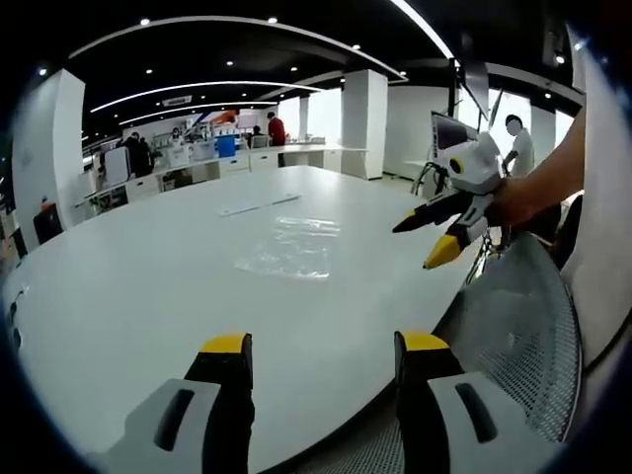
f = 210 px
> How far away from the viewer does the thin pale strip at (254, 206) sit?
The camera is 0.638 m from the thin pale strip at (254, 206).
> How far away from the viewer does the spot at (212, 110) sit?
The camera is 5.502 m from the spot at (212, 110).
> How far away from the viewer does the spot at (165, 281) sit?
The camera is 0.299 m from the spot at (165, 281).
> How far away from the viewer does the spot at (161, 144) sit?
The camera is 4.453 m from the spot at (161, 144).
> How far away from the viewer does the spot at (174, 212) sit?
The camera is 0.599 m from the spot at (174, 212).
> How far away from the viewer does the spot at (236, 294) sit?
The camera is 0.297 m from the spot at (236, 294).
